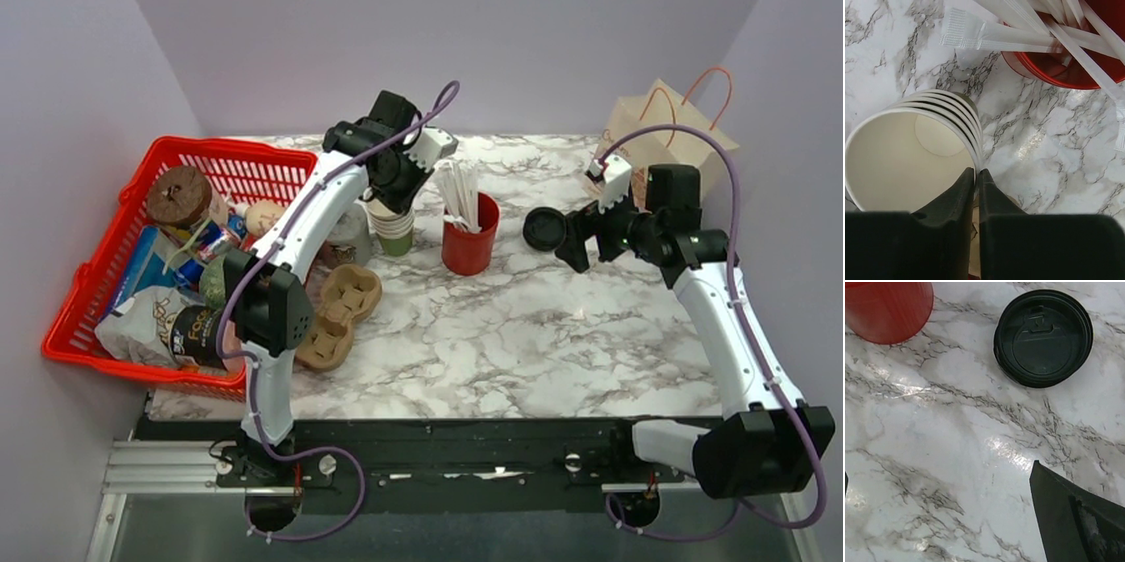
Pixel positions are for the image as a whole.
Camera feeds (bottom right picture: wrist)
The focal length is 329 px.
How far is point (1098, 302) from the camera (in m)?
0.36
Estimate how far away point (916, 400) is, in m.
0.36
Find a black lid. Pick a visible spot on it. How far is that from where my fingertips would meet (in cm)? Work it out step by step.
Where the fingertips would meet: at (937, 474), depth ~ 14.9 cm
Black lid: at (1042, 338), depth ~ 32.9 cm
Forward = object depth - fingertip depth = 32.9 - 14.9 = 18.0 cm
Right of the fingertips ~ 9.9 cm
Down from the fingertips ~ -11.3 cm
Straight-line distance = sqrt(forward**2 + right**2 + down**2) = sqrt(18.0**2 + 9.9**2 + (-11.3)**2) = 23.4 cm
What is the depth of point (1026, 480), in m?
0.35
